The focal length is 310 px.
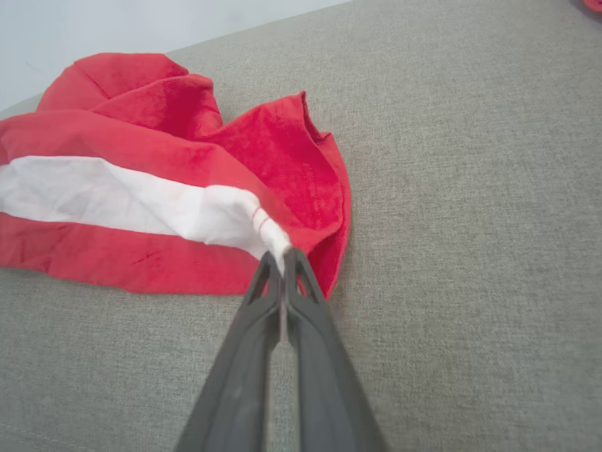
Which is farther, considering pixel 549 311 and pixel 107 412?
pixel 107 412

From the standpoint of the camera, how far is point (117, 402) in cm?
13.5

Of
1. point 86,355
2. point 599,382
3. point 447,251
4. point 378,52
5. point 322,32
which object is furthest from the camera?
point 322,32

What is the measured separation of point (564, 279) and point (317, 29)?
1.000 ft

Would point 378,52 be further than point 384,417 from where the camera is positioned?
Yes

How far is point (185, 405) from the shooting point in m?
0.13

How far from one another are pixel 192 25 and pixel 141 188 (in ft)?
1.87

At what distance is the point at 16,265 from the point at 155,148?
135 mm

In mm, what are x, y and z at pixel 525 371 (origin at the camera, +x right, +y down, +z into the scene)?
(78, 50, 101)

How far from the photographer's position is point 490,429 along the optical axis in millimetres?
94

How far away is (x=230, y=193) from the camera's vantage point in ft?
0.42

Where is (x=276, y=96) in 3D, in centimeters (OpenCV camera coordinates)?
(-1.8, -9.6, 23.5)

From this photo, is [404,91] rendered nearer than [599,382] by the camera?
No

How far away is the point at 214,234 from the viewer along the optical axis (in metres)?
0.14

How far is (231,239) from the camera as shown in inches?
5.33

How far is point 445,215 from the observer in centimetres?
14.2

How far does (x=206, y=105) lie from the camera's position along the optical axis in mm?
196

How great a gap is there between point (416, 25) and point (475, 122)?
0.14 m

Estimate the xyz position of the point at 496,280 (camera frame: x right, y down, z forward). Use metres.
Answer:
(0.078, 0.021, 0.120)

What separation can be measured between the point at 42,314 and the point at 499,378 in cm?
23.7

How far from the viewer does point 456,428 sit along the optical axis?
0.10 m

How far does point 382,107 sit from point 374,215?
8.4 centimetres

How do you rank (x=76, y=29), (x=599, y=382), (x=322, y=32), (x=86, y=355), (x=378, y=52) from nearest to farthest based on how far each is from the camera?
(x=599, y=382)
(x=86, y=355)
(x=378, y=52)
(x=322, y=32)
(x=76, y=29)
